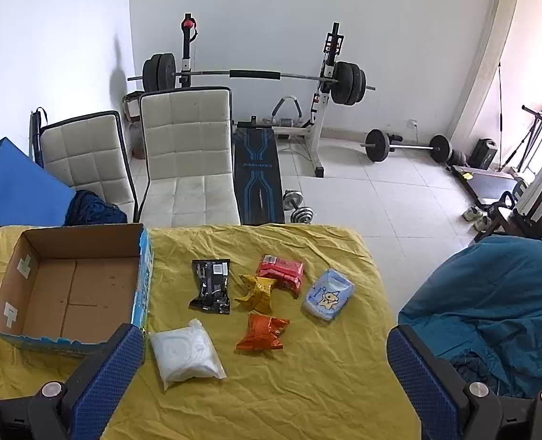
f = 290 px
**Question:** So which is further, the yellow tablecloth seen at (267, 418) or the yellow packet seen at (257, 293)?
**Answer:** The yellow packet is further away.

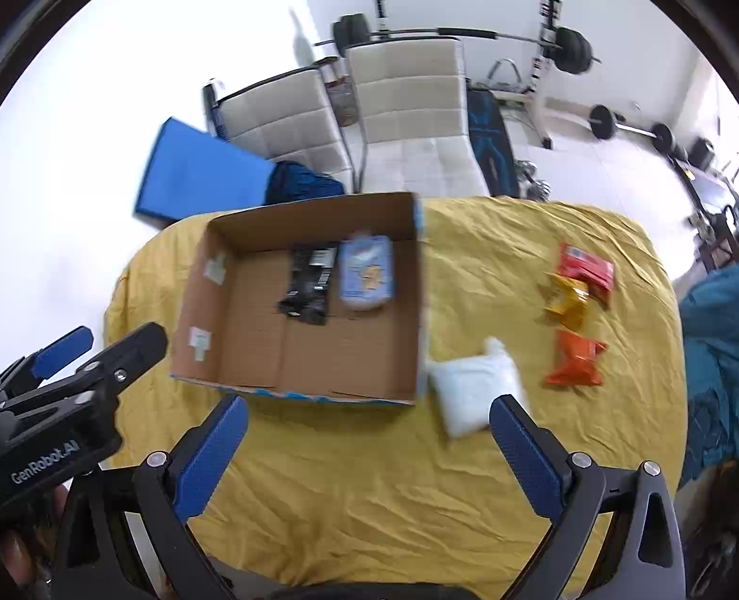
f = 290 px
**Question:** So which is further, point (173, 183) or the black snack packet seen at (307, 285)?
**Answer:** Point (173, 183) is further away.

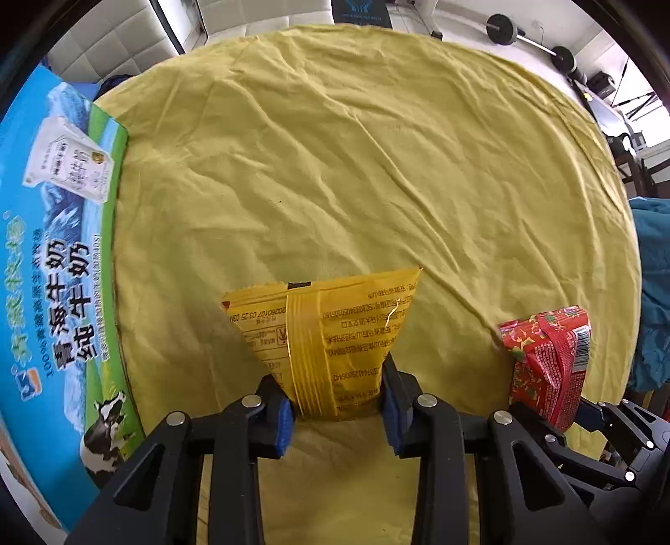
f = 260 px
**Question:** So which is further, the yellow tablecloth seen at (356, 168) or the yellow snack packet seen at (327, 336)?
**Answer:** The yellow tablecloth is further away.

